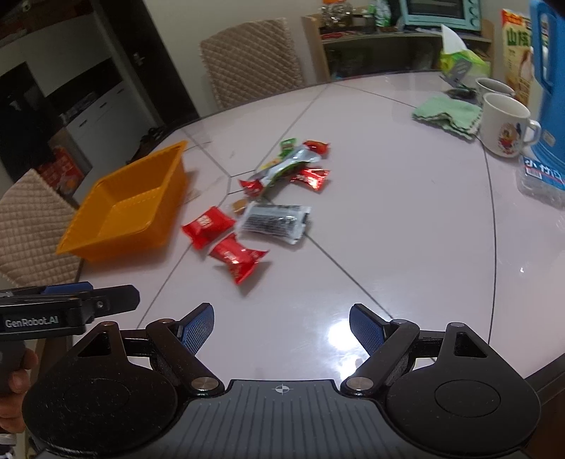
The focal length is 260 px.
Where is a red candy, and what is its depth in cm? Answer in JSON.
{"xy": [212, 222], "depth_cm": 34.0}
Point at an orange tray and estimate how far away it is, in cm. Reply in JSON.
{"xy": [128, 212], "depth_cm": 47.3}
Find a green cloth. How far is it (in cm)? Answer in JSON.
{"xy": [458, 117], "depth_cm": 34.3}
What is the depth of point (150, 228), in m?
0.331
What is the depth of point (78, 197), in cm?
170.5
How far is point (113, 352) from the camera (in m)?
0.062
